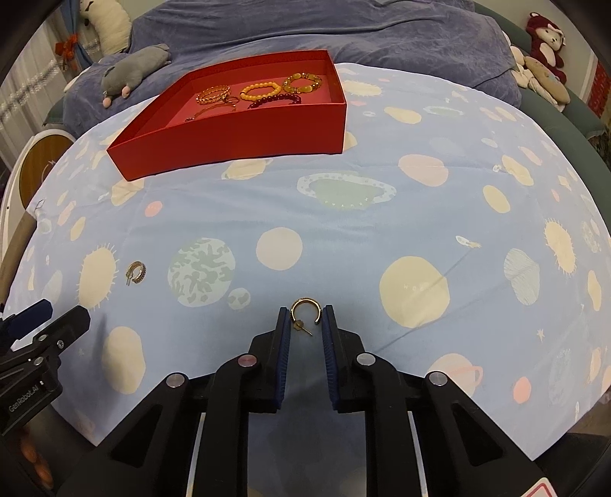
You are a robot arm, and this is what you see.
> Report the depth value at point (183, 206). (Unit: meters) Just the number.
0.175
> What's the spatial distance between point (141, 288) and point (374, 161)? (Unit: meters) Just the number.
0.211
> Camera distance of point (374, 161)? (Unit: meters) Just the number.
0.185
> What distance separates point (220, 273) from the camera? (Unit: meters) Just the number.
0.144
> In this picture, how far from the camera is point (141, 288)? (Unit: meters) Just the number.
0.141
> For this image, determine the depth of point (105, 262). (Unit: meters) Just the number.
0.155
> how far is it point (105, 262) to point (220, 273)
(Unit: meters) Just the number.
0.126
